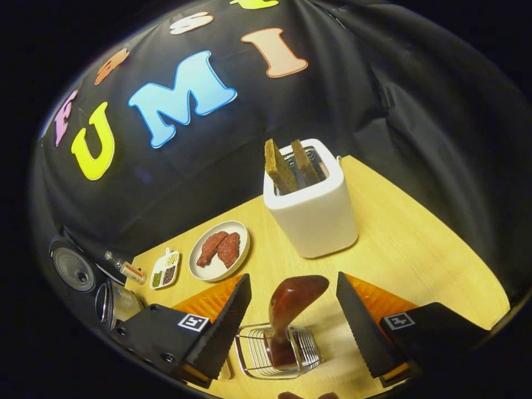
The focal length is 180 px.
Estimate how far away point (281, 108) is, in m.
0.54
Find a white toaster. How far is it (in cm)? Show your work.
Position in the image: (312, 212)
Edges: (270, 212), (346, 186)
Size in the image = √((346 − 270)² + (212 − 186)²) = 80 px
Physical size ≈ 11.2 cm
Depth = focal length × physical size ÷ size in the image = 180 × 11.2 ÷ 80 = 25.2 cm
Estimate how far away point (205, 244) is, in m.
0.45
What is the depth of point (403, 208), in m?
0.33
